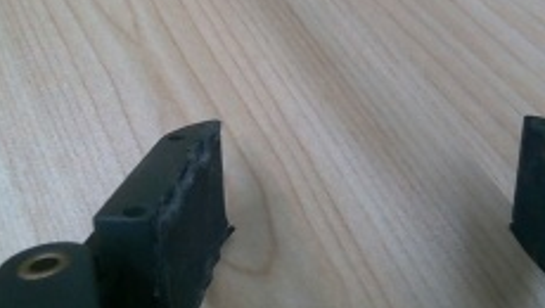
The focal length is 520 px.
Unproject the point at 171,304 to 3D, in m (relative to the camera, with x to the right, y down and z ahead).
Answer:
(-0.012, 0.019, 0.068)

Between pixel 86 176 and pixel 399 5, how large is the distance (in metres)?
0.085

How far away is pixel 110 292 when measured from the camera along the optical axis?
6.6 cm

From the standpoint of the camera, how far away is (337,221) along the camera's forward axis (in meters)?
0.107

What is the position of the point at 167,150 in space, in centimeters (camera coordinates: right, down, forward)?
(-1.6, -0.1, 8.2)

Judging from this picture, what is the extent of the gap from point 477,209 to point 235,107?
5.8 cm

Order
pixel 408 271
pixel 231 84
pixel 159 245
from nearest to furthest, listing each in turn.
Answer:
pixel 159 245 → pixel 408 271 → pixel 231 84

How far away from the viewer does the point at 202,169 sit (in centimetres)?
8.0

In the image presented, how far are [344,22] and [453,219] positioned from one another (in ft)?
0.183

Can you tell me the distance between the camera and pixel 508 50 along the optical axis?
11.9 centimetres

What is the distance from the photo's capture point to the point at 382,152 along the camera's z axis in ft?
0.369

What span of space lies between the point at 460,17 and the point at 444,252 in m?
0.060

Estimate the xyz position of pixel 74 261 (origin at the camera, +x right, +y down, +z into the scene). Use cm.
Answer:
(-2.3, 1.2, 6.3)

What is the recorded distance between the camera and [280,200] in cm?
11.0

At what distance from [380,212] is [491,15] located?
6.0cm

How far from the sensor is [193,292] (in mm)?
76

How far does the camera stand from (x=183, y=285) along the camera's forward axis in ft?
0.237

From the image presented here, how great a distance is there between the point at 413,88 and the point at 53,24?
9.3 cm

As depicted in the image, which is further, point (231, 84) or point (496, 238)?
point (231, 84)

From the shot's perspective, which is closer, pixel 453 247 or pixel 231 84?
pixel 453 247

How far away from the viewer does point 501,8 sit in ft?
0.410

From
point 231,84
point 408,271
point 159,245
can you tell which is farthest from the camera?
point 231,84
